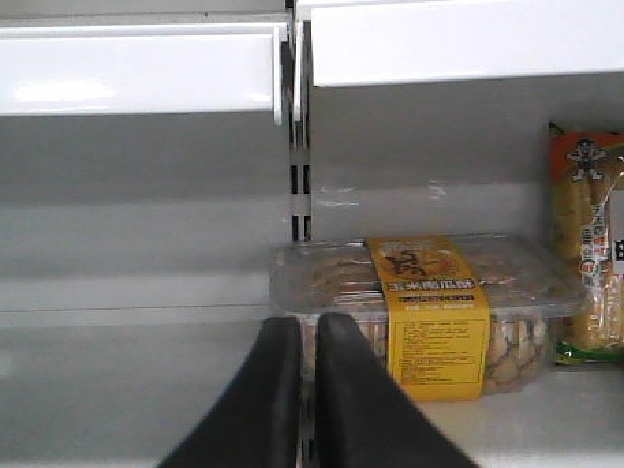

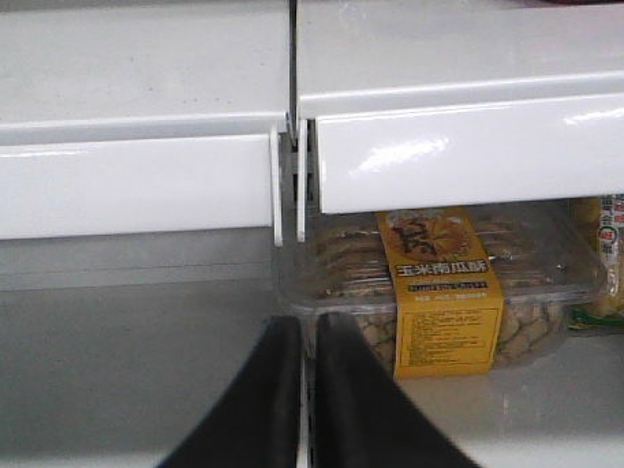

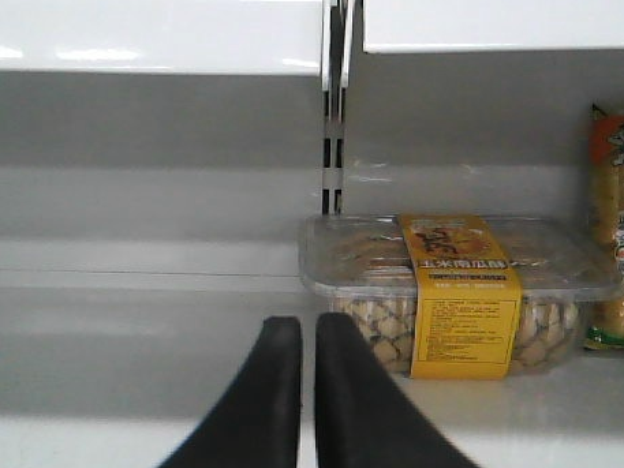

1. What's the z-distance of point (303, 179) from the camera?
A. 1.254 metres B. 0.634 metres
B.
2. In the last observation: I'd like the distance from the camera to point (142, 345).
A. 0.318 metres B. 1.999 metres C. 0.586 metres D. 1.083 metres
C.
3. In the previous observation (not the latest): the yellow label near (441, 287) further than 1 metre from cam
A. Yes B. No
B.
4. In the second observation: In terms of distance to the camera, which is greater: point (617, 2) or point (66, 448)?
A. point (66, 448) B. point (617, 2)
A.
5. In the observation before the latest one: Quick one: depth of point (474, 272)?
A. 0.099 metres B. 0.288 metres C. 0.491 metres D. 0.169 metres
C.
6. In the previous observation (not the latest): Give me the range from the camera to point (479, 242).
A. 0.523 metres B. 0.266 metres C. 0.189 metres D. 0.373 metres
A.
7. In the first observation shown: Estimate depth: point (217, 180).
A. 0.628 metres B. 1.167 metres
A.
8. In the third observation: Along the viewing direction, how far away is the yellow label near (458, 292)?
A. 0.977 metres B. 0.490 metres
B.
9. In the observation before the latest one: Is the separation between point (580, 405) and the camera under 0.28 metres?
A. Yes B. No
B.
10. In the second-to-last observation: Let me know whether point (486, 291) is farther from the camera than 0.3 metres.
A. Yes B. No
A.
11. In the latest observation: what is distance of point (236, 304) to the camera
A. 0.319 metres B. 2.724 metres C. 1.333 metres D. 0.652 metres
D.
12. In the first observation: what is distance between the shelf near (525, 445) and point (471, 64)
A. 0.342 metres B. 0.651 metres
A.
